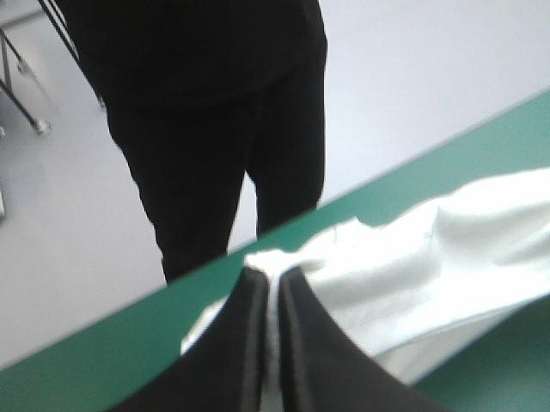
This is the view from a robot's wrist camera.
> Which is the closer of the two, pixel (x=45, y=188) or pixel (x=511, y=395)?
Pixel (x=511, y=395).
> Which one is less deep in the scene, pixel (x=130, y=202) or pixel (x=176, y=78)?
Pixel (x=176, y=78).
> Camera-wise, pixel (x=202, y=372) or pixel (x=200, y=68), which is closer?
Pixel (x=202, y=372).
> how about pixel (x=239, y=156), is it farther than 1000 mm from the camera
(yes/no)
No.
> How far is pixel (x=130, y=202) away from pixel (x=45, y=188)? [millimeters]
~450 mm.
